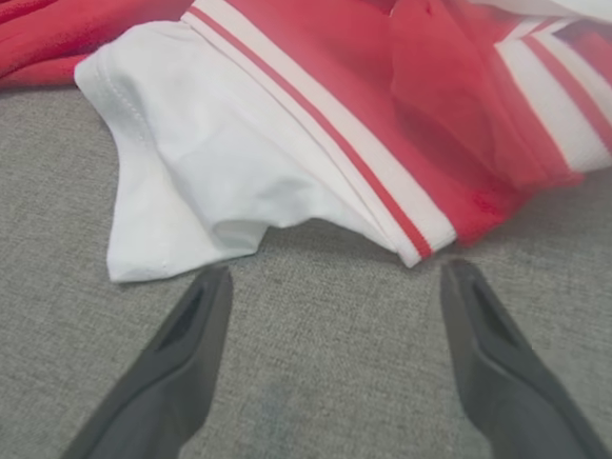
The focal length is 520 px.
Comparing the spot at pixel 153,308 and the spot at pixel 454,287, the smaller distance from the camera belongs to the spot at pixel 454,287.
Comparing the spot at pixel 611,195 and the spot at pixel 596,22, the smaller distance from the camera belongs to the spot at pixel 611,195.
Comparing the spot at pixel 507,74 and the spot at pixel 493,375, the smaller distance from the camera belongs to the spot at pixel 493,375.
